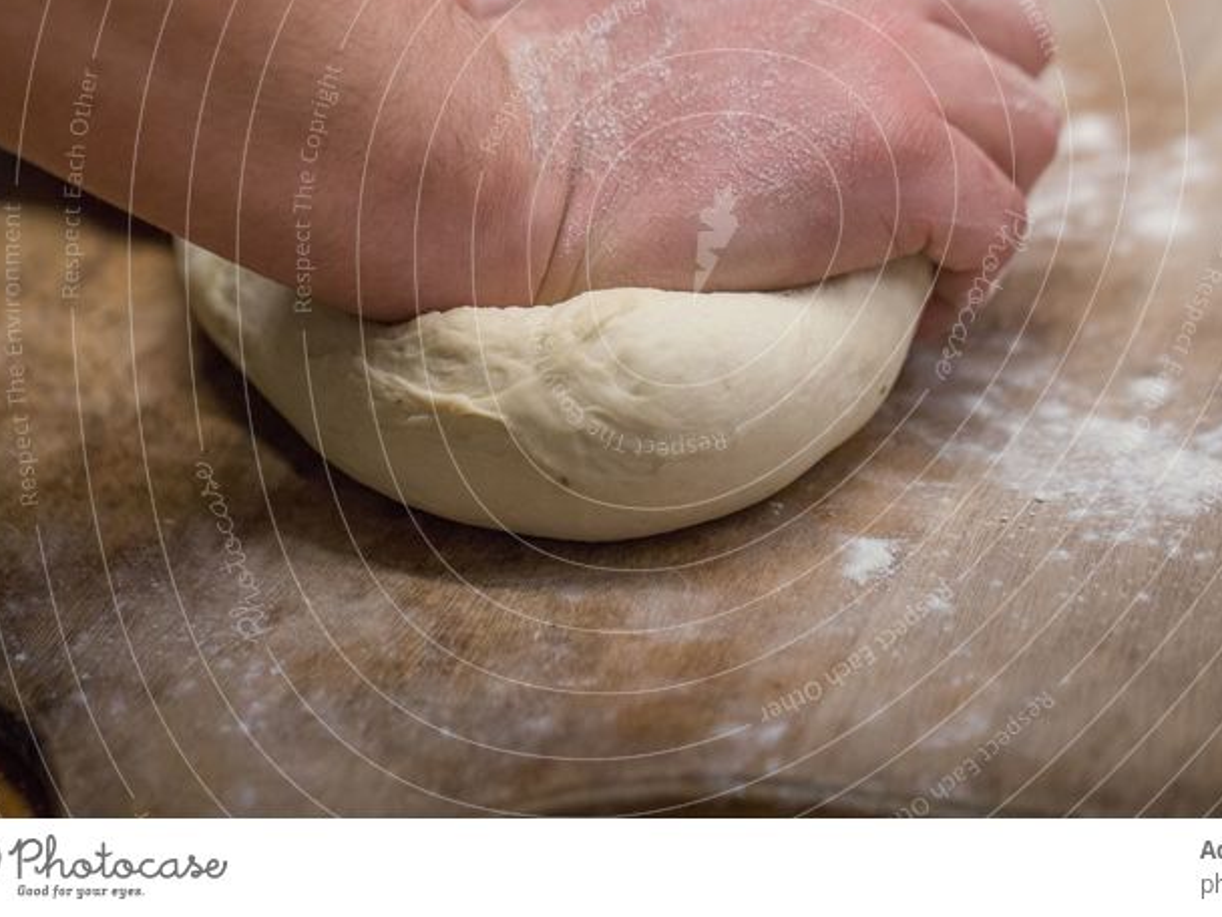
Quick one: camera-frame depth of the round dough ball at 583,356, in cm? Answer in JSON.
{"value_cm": 51.7}
